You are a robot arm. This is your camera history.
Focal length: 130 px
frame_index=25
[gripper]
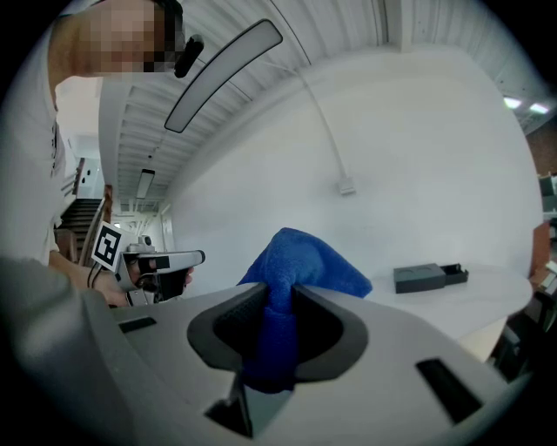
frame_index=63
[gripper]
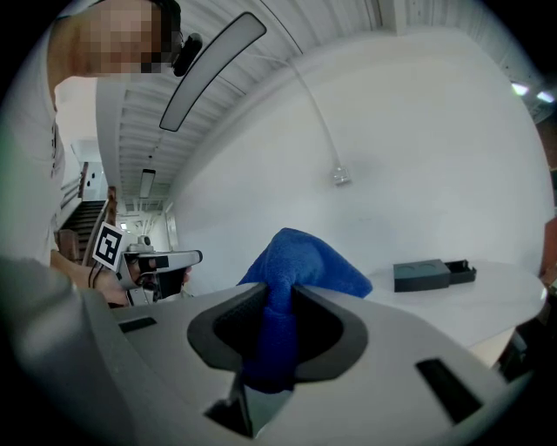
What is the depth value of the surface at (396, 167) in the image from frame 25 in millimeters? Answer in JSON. {"answer_mm": 572}
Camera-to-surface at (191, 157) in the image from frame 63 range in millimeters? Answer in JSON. {"answer_mm": 1829}
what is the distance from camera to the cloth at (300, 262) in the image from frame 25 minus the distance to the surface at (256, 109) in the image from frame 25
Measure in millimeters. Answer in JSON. {"answer_mm": -972}
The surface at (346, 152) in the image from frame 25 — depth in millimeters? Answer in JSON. {"answer_mm": 715}
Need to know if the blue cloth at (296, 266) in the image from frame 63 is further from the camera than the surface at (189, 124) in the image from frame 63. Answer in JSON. {"answer": false}
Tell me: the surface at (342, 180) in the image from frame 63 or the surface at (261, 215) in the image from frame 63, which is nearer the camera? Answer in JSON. {"answer": "surface at (342, 180) in the image from frame 63"}
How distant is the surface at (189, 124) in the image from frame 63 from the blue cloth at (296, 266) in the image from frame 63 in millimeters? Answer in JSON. {"answer_mm": 2093}
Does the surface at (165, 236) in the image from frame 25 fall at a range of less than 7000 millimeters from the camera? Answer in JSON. {"answer": true}
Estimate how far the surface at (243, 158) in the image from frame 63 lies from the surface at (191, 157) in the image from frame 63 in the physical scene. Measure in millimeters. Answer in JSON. {"answer_mm": 1442}
